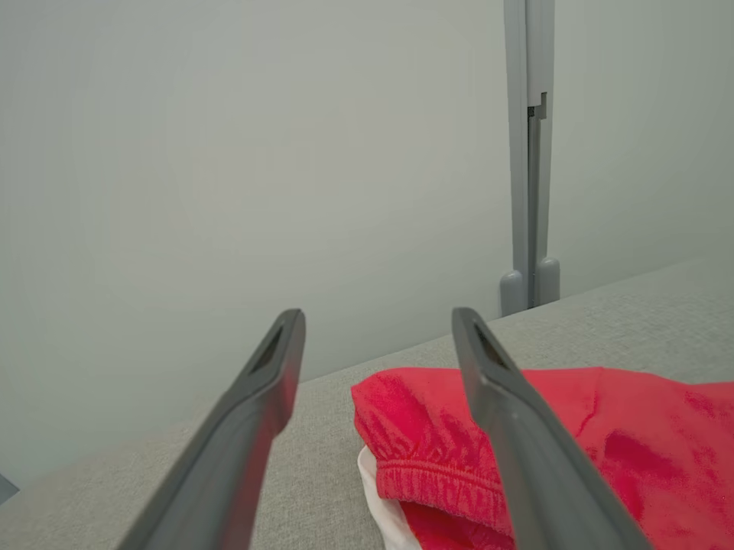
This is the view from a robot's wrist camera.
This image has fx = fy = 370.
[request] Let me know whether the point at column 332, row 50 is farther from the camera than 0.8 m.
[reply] No.
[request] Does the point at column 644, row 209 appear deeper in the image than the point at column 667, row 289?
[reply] Yes.
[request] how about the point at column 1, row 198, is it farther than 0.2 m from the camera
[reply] Yes.
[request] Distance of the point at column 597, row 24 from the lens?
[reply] The depth is 0.471 m.
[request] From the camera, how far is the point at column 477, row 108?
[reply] 0.496 m, roughly.
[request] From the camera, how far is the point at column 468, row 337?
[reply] 0.090 m, roughly.
